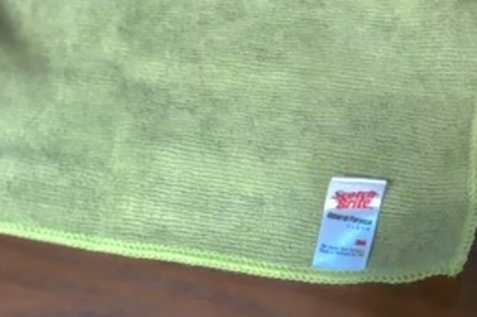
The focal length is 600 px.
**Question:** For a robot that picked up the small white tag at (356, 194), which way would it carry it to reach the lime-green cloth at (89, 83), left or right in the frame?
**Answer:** left

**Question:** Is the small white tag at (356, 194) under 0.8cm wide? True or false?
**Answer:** false

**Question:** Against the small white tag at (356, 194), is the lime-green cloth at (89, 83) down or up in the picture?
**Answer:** up

